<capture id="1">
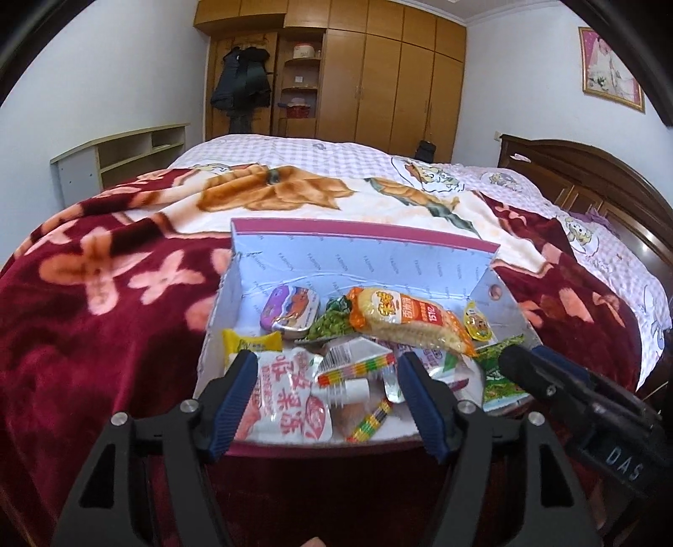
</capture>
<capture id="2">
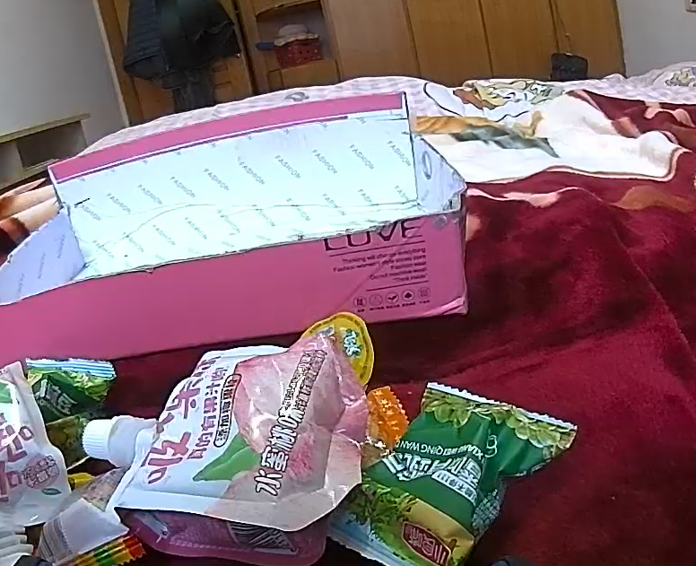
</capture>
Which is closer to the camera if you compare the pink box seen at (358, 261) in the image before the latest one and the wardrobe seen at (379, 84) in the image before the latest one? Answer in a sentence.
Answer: Out of the pink box seen at (358, 261) in the image before the latest one and the wardrobe seen at (379, 84) in the image before the latest one, closest to the camera is the pink box.
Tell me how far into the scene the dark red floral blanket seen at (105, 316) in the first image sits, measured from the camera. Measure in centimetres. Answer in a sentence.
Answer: The z-distance from the camera to the dark red floral blanket seen at (105, 316) in the first image is 19.3 centimeters.
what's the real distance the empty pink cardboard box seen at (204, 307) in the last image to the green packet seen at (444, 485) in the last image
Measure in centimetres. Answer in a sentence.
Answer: As the crow flies, the empty pink cardboard box seen at (204, 307) in the last image to the green packet seen at (444, 485) in the last image is 16.1 centimeters.
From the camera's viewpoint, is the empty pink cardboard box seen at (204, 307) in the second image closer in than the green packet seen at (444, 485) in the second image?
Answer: No
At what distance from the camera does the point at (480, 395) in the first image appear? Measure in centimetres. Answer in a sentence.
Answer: The point at (480, 395) in the first image is at a depth of 18.8 centimeters.
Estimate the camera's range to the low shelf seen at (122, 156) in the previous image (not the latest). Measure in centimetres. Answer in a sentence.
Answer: From where the picture was taken, the low shelf seen at (122, 156) in the previous image (not the latest) is about 98.6 centimeters away.
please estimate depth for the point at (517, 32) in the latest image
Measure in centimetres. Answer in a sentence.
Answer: The scene depth at the point at (517, 32) in the latest image is 269.1 centimeters.
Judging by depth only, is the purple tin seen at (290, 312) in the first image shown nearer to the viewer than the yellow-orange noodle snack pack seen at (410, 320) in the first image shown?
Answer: No
